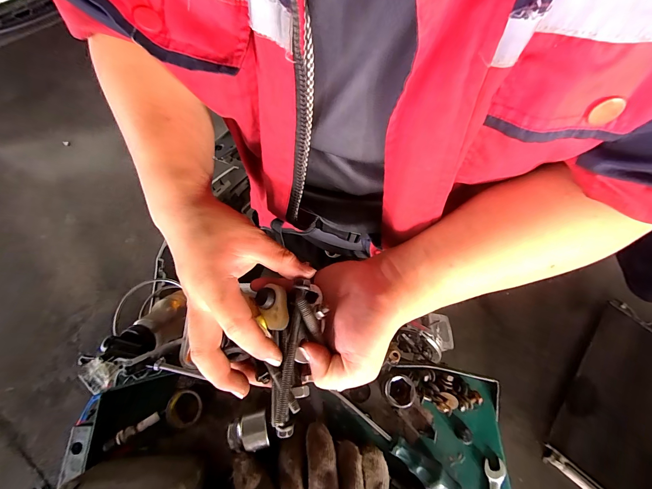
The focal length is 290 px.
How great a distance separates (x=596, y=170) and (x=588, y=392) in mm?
1357

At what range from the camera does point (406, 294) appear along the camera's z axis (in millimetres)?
229

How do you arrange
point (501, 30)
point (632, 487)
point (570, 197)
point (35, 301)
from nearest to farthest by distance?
point (501, 30)
point (570, 197)
point (632, 487)
point (35, 301)

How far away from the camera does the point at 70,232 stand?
142.9cm

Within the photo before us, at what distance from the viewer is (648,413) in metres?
1.126

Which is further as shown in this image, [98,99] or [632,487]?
[98,99]

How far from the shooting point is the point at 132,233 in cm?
132.5

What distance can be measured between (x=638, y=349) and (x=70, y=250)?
8.575ft

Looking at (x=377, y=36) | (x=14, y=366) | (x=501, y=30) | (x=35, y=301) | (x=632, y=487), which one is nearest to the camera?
(x=501, y=30)

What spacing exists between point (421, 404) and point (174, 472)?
26.9 cm

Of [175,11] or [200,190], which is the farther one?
[200,190]

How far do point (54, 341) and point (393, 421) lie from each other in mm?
1563

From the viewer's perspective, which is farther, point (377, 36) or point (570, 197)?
point (570, 197)

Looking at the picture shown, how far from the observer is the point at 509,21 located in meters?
0.129

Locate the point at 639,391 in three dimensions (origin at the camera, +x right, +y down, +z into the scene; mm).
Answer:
(1280, 599, 1167)

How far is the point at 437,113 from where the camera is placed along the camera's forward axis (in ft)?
0.550

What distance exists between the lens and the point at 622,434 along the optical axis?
1095 millimetres

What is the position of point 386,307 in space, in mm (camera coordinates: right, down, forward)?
(47, 48, 220)

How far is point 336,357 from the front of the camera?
0.215m

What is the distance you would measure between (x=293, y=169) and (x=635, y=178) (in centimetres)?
24.1

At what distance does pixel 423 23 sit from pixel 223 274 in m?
0.191

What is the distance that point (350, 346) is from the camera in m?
0.209

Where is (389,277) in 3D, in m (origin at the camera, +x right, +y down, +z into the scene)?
(0.053, 0.027, 0.238)
